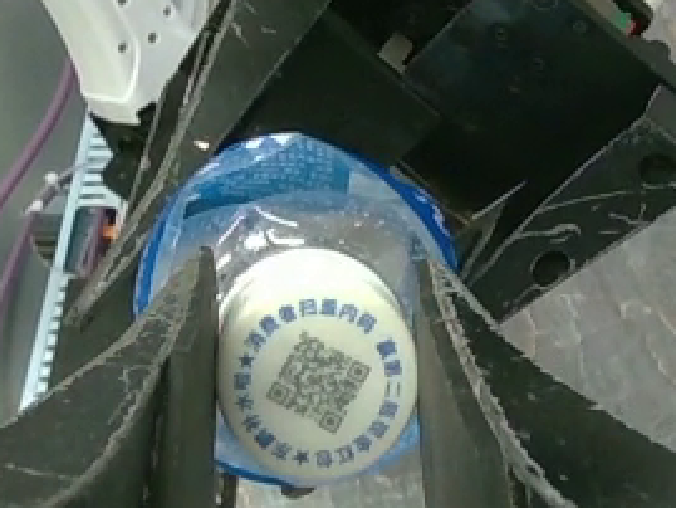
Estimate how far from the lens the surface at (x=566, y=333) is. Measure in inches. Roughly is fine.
25 in.
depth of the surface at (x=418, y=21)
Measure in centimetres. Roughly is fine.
23 cm.
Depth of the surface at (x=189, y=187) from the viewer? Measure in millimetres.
204 mm.
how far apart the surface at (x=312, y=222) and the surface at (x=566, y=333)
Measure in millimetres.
497 mm.
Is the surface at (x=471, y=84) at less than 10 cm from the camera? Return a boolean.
False
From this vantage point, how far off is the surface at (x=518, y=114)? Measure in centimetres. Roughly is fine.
23 cm.
